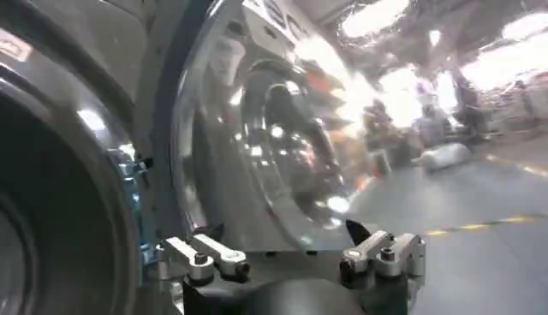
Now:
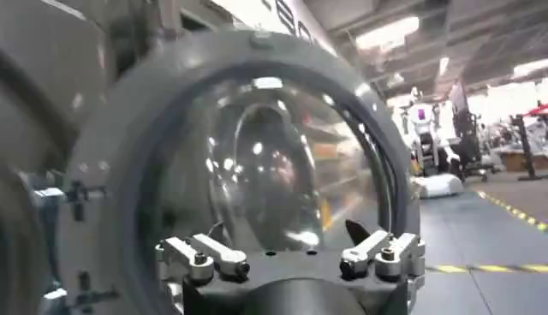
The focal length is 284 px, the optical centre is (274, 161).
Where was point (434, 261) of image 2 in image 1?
[455, 223]
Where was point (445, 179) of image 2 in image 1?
[453, 148]
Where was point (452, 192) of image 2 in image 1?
[461, 160]
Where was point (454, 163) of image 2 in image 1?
[459, 131]
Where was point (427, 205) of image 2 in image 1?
[439, 177]
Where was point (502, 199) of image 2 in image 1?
[512, 160]
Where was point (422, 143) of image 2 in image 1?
[425, 116]
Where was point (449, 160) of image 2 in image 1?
[454, 129]
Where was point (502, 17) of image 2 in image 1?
out of view
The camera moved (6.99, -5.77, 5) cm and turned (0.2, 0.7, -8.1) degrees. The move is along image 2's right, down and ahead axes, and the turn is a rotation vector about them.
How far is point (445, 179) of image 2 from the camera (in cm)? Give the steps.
In image 1: (453, 148)
Lens distortion: small
Corrected for the turn = (453, 148) rotated by (-0.2, -0.7, 8.1) degrees = (448, 174)
Shift in y = 174 - 179 = -5 px, too small to triangulate
Depth: about 422.8 cm
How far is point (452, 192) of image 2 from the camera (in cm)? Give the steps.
In image 1: (461, 160)
Lens distortion: small
Corrected for the turn = (461, 160) rotated by (-0.2, -0.7, 8.1) degrees = (454, 187)
Shift in y = 187 - 192 = -5 px, too small to triangulate
Depth: about 418.2 cm
